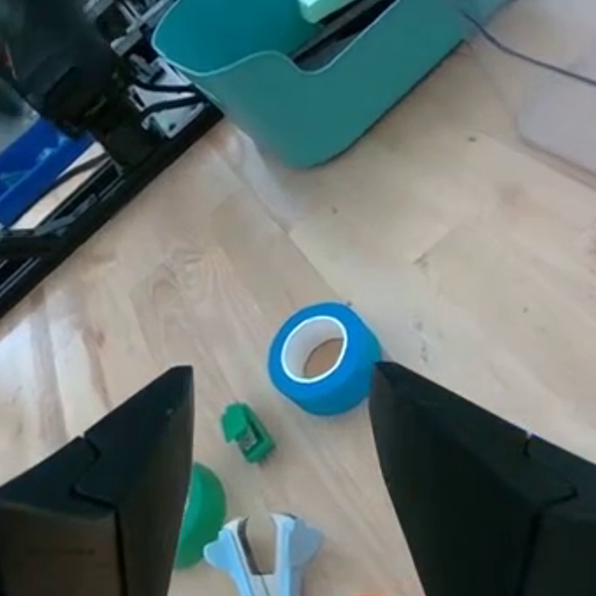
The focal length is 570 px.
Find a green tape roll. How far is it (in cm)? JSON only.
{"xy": [206, 505], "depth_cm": 32.2}
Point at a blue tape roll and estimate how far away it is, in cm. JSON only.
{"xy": [326, 392], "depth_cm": 30.9}
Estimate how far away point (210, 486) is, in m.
0.333
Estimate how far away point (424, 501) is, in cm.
8.3
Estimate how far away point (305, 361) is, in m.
0.350
